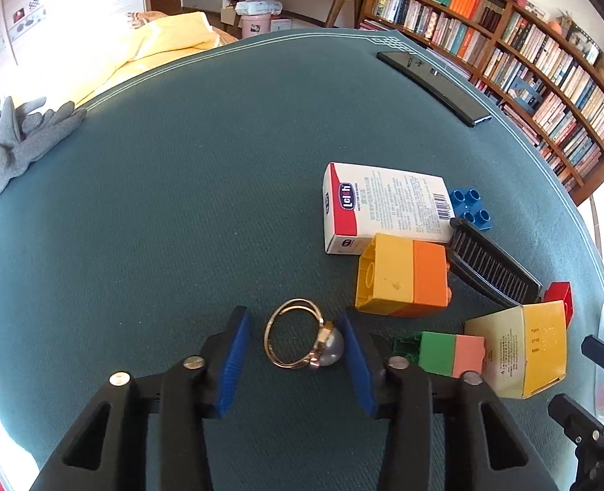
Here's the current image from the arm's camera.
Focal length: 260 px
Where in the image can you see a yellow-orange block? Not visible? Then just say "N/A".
[403, 276]
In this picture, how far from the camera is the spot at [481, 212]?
About 0.140 m.
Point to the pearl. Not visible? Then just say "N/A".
[304, 340]
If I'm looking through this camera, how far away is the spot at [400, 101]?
About 0.222 m.
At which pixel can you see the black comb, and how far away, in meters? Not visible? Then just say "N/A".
[491, 263], 0.116 m
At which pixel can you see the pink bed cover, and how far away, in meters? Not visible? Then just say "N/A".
N/A
